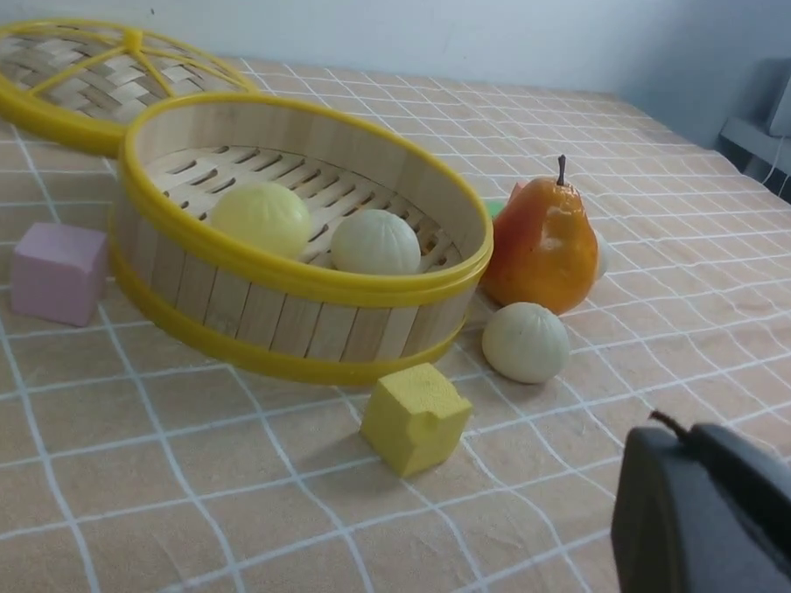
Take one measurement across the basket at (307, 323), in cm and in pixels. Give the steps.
Real span ≈ 19.5 cm
Opposite edges: (119, 188), (473, 294)
Apparent span = √((473 − 119)² + (294 − 188)²) = 370 px
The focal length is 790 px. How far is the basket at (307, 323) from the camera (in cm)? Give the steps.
Depth = focal length × real span / apparent span = 790 × 19.5 / 370 = 41.6 cm
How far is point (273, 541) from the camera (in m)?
0.313
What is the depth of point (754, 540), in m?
0.088
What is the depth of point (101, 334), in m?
0.387
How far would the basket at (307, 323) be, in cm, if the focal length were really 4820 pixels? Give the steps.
Depth = focal length × real span / apparent span = 4820 × 19.5 / 370 = 254.0 cm
